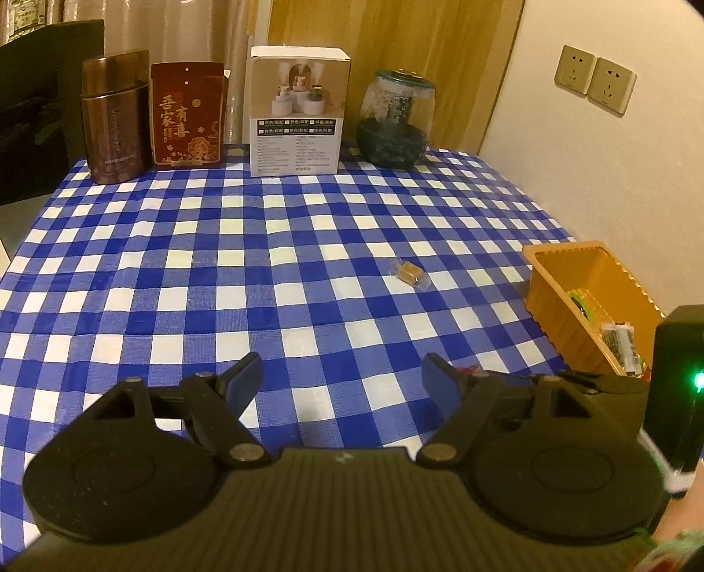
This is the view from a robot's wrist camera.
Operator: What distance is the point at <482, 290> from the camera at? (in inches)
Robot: approx. 13.8 in
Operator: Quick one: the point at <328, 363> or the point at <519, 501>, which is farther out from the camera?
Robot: the point at <328, 363>
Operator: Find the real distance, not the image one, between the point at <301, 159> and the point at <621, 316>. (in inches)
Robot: approx. 20.7 in
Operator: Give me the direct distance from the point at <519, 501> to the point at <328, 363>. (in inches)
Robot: approx. 8.7 in
